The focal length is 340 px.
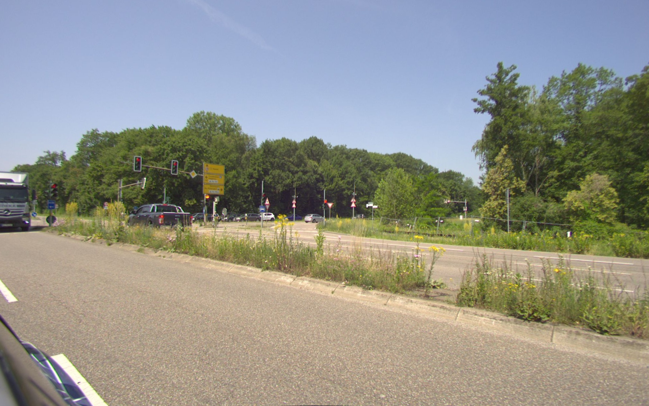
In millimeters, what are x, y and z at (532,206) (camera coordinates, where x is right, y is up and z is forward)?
(22958, -505, 36332)

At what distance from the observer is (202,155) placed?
219 ft

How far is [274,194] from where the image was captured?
2992 inches

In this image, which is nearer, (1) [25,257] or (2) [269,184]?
(1) [25,257]

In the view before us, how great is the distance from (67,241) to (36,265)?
769 centimetres

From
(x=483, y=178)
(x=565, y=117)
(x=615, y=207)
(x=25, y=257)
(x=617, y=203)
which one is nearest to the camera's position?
(x=25, y=257)

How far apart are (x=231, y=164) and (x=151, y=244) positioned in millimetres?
59207

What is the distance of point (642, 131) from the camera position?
39.8m

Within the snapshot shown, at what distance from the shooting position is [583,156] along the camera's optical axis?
42.5 meters

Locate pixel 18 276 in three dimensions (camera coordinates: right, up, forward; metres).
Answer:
(-6.64, -1.61, 7.44)

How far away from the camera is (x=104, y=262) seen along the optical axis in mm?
9117

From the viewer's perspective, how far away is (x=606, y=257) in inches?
592

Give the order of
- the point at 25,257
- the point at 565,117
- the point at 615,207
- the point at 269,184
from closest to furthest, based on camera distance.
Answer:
the point at 25,257 < the point at 615,207 < the point at 565,117 < the point at 269,184

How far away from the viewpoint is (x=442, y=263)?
11207mm

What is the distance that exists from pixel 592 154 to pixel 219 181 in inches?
2064

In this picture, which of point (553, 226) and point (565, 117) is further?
point (565, 117)

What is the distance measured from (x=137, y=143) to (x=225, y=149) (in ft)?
64.2

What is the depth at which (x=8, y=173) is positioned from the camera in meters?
23.0

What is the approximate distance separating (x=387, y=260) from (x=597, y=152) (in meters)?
47.3

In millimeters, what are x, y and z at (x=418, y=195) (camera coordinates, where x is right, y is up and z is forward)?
(13594, 847, 46171)

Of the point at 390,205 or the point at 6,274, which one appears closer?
the point at 6,274

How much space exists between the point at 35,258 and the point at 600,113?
5603 cm

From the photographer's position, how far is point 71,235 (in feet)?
55.7
